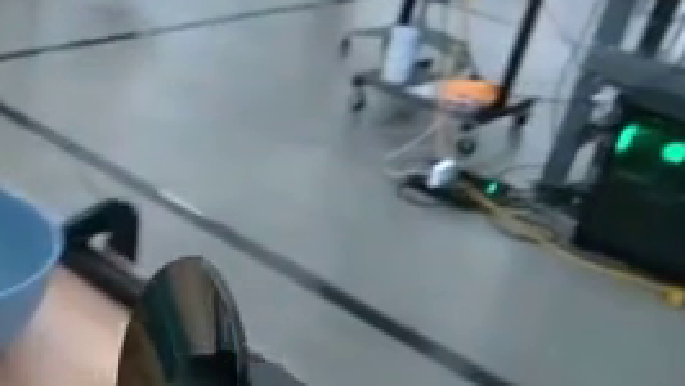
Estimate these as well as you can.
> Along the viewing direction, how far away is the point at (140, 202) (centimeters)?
255.5cm
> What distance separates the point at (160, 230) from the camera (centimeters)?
243.7cm
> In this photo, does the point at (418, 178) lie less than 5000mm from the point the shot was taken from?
yes
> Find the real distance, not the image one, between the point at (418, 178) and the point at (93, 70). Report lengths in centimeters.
143.4cm
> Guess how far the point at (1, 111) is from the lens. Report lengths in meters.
2.933m
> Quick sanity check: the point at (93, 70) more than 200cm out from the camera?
yes
